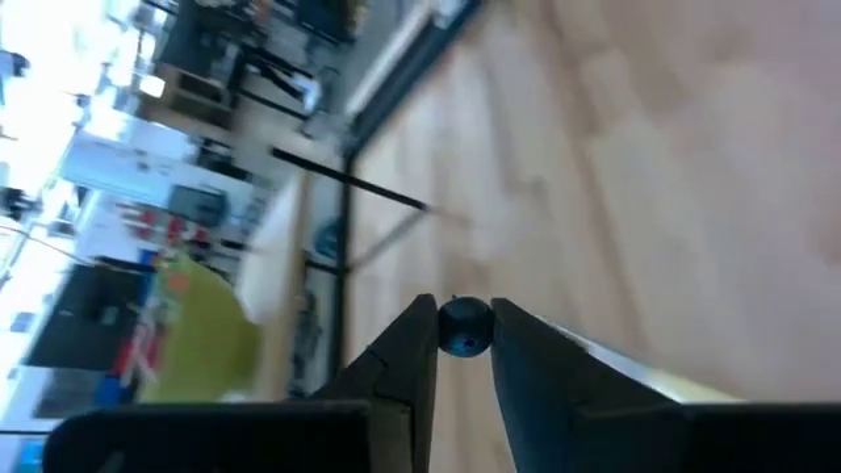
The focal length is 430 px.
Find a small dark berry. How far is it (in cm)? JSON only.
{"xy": [463, 330], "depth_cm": 10.1}
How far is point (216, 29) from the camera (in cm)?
390.8
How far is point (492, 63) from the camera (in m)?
0.461
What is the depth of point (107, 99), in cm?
384.5
